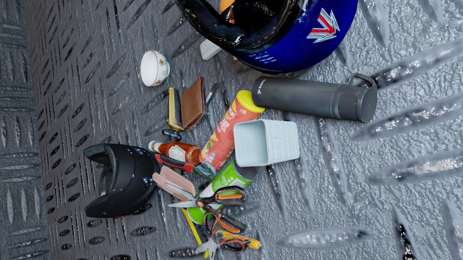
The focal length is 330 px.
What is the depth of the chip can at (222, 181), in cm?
83.5
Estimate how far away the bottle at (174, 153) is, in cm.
98.4
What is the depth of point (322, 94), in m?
0.608
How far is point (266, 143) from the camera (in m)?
0.641
